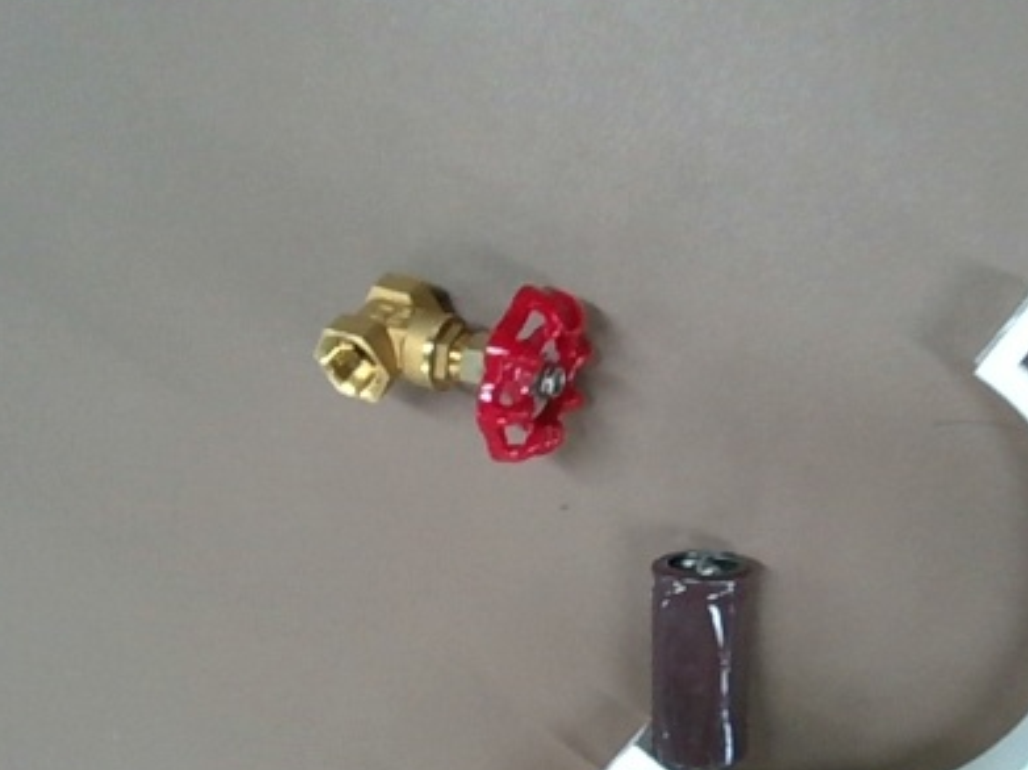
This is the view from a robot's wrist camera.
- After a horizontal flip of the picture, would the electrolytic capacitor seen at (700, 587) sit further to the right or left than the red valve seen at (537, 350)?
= left
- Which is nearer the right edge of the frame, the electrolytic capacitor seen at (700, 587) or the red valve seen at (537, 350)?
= the electrolytic capacitor
